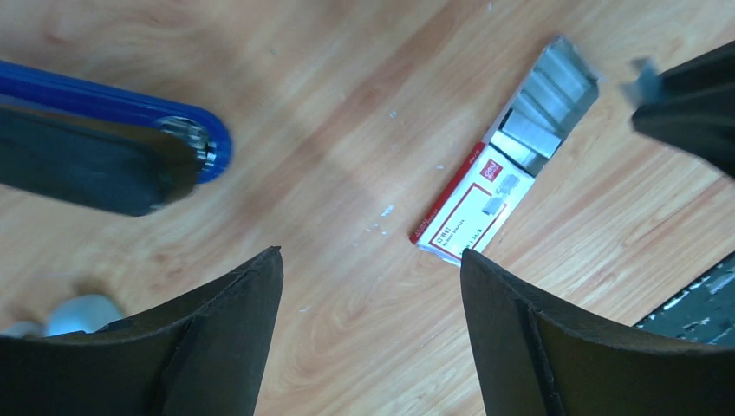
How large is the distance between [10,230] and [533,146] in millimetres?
270

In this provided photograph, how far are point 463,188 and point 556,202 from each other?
7.1 cm

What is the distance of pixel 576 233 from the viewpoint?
0.800ft

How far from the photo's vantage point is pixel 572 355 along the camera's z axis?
0.215ft

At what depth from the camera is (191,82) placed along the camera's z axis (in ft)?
0.563

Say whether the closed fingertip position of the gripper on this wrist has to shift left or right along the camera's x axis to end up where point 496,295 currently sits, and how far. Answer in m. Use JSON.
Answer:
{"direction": "right", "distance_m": 0.036}

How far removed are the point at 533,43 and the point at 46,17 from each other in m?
0.221

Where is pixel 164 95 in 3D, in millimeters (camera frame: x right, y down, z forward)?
(-97, -54, 172)

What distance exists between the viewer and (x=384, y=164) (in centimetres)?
20.3

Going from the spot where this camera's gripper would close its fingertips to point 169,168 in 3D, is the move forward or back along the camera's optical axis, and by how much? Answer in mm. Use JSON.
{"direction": "back", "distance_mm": 22}

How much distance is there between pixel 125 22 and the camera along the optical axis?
15.8cm

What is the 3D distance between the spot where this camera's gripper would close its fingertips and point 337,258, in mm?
74

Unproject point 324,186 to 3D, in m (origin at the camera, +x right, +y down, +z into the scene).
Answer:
(-0.027, -0.013, 0.202)

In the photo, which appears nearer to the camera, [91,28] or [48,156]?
[48,156]

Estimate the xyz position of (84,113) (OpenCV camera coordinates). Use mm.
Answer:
(-124, -42, 158)

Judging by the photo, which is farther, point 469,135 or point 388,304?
point 388,304

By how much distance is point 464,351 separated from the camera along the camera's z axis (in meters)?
0.266

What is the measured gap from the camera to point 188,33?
164mm

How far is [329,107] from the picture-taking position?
0.613 ft

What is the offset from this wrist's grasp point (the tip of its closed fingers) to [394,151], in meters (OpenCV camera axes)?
(0.012, -0.050, 0.052)

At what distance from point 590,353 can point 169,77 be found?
18.8cm

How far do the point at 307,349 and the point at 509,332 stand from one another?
0.175 m

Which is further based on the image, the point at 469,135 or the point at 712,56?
the point at 469,135

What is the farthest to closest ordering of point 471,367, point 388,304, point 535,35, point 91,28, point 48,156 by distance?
point 471,367 → point 388,304 → point 535,35 → point 91,28 → point 48,156

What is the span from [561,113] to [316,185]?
0.137 meters

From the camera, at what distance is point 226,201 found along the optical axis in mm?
196

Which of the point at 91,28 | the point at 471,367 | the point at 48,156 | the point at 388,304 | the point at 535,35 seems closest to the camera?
the point at 48,156
